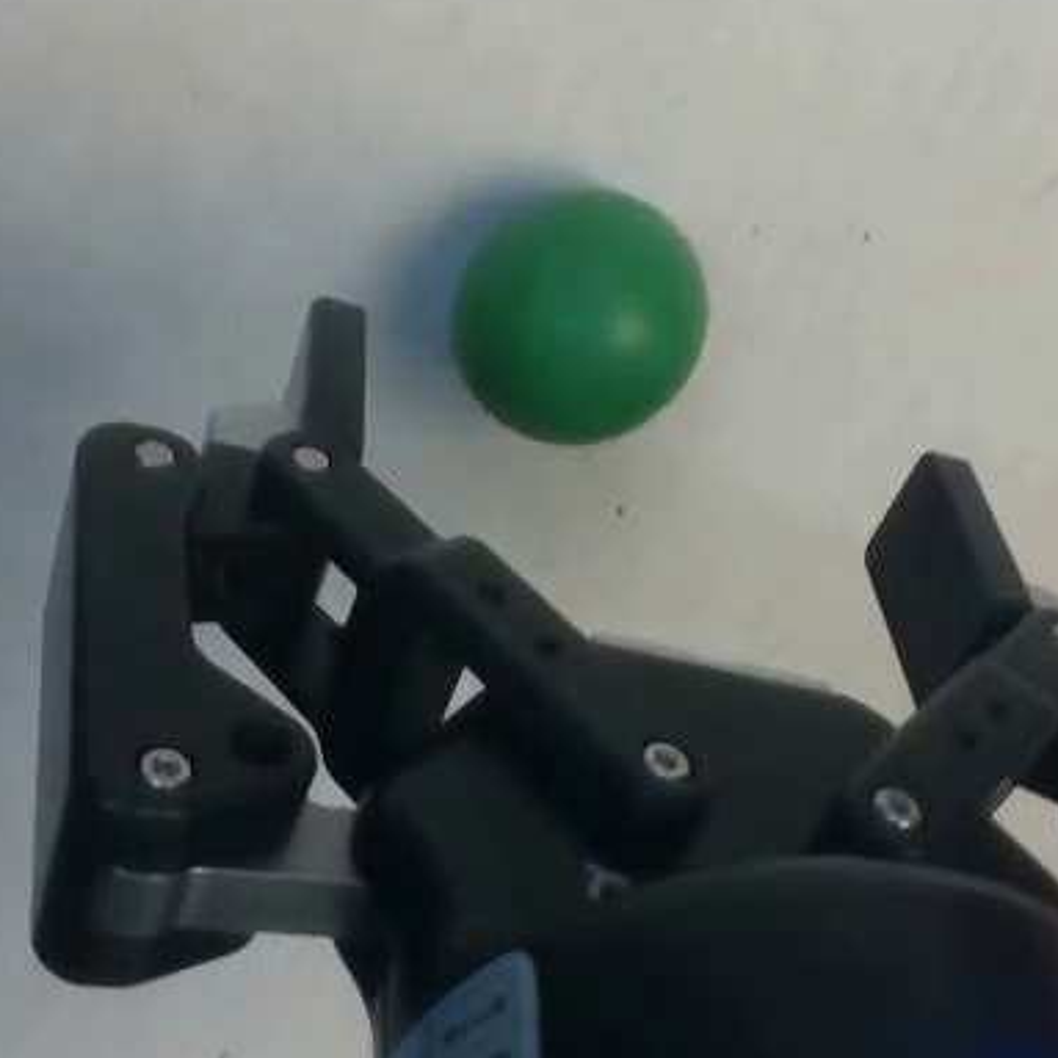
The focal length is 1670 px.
The ball seen at column 578, row 305 is roughly 1.7 inches across.
The depth of the ball seen at column 578, row 305 is 10.8 inches.
